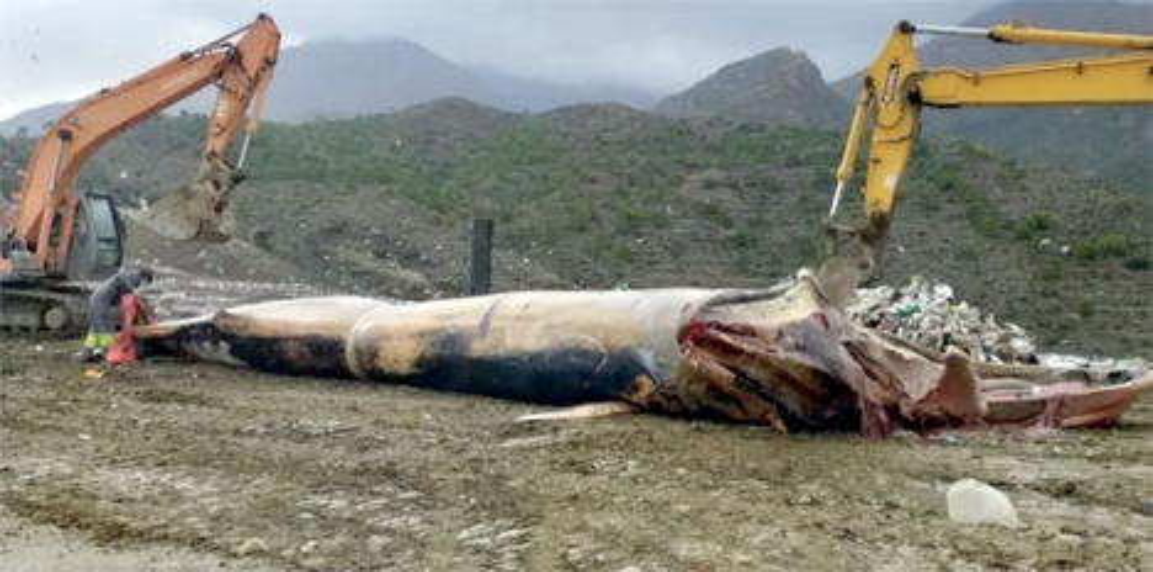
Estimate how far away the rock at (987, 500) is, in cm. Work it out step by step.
Opposite edges: (945, 500), (1014, 506)
Physical span ≈ 26.1 cm
Span in pixels = sqrt((1014 - 945)^2 + (506 - 500)^2) = 69 px
Focal length ≈ 1350 px
Distance = focal length * physical span / span in pixels = 1350 * 26.1 / 69 = 510.7 cm
